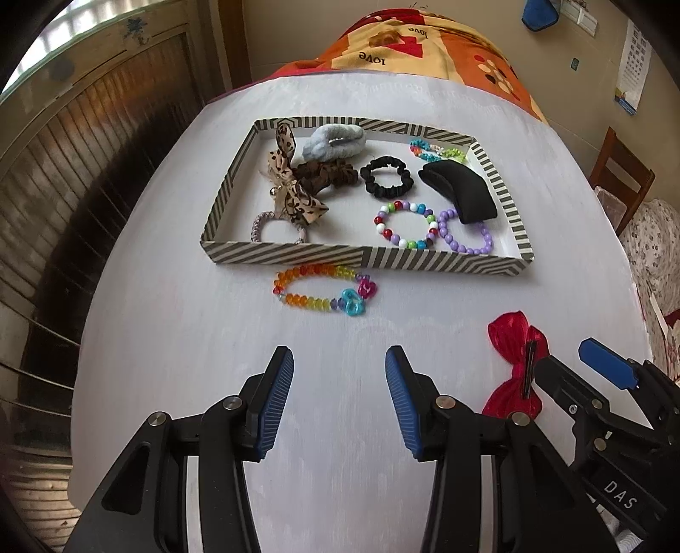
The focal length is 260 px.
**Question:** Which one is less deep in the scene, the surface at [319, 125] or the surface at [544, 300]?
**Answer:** Looks like the surface at [544, 300].

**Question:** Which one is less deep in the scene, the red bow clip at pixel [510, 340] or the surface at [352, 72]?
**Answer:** Looks like the red bow clip at pixel [510, 340].

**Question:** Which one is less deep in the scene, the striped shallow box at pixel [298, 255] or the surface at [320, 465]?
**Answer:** Looks like the surface at [320, 465].

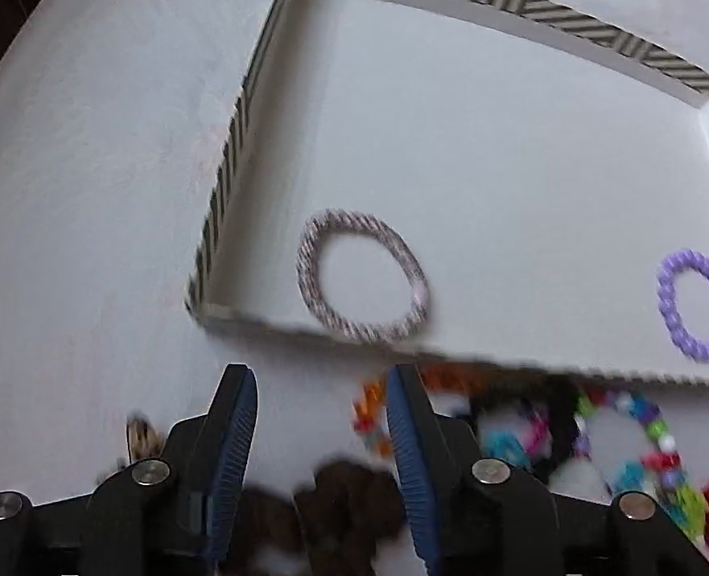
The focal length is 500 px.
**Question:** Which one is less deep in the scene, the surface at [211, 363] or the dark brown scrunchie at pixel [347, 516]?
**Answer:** Looks like the dark brown scrunchie at pixel [347, 516].

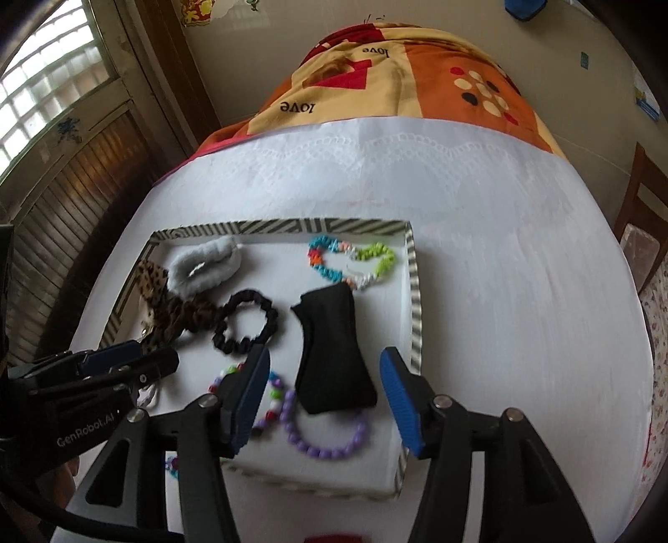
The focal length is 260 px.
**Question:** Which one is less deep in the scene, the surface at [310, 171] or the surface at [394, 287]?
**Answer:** Looks like the surface at [394, 287].

